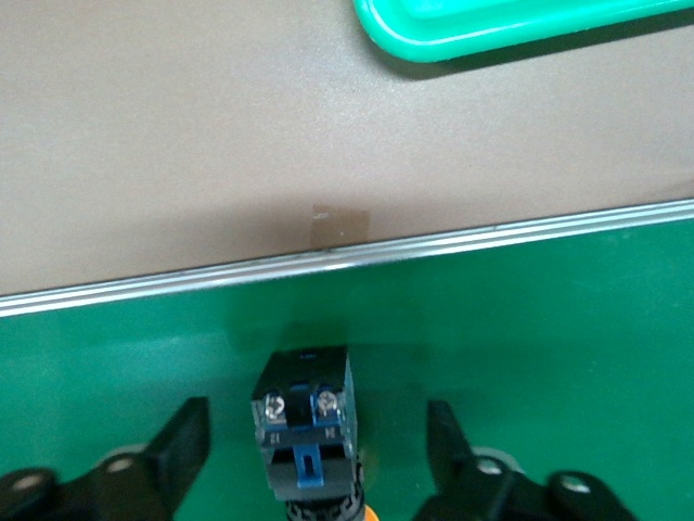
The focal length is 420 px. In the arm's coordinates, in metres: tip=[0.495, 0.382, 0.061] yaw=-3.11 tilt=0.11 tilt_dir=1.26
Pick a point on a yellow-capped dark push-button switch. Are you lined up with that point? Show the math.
Yellow-capped dark push-button switch: at (304, 423)
Going straight down, the gripper lands at: (322, 415)
Error right in the image ≈ -0.002 m
Error up in the image ≈ 0.019 m
Image right, in the arm's axes = (cos(yaw), sin(yaw)) = (cos(-3.11), sin(-3.11)) = (-1.000, -0.032)
Image up, in the arm's axes = (-sin(yaw), cos(yaw)) = (0.032, -1.000)
Move = error right · image right + error up · image up = -0.002 · (-1.000, -0.032) + 0.019 · (0.032, -1.000) = (0.003, -0.019) m
New position = tip + move = (0.495, 0.382) + (0.003, -0.019) = (0.498, 0.363) m
Length of the move = √(0.003² + (-0.019)²) = 0.019 m
Lined up (within 0.02 m)? 0.019 < 0.02, so yes
